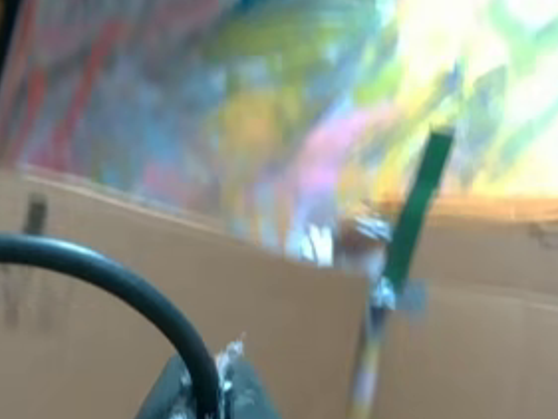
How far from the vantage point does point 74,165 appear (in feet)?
5.046

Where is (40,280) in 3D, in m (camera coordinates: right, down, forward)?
(-0.222, 0.067, 0.589)

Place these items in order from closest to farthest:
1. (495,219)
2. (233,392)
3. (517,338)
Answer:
1. (233,392)
2. (517,338)
3. (495,219)

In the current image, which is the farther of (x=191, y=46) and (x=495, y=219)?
(x=191, y=46)

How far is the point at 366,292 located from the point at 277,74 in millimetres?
446

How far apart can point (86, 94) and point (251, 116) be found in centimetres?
59.7

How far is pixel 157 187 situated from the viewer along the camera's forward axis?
1.315 metres

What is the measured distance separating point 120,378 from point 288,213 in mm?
491

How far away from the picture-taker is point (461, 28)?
0.952 metres

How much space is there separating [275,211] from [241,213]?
7.9 centimetres

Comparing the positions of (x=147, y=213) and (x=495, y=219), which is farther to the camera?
(x=495, y=219)

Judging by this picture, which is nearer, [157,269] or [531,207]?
[157,269]

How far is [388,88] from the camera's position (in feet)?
3.311

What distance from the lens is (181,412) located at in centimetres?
7.5

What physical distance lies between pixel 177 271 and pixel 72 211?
13.9 cm

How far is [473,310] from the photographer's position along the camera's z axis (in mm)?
842

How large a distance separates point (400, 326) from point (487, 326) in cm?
12.0

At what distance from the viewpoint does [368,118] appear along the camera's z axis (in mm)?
1018

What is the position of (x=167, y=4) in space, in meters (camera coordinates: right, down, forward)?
(-0.256, -0.469, 1.434)

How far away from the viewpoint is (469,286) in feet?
2.797

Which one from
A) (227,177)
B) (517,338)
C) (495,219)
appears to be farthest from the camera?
(227,177)

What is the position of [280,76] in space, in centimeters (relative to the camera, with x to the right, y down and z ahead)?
(0.2, -24.1, 116.1)

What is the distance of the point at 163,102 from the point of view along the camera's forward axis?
1365mm
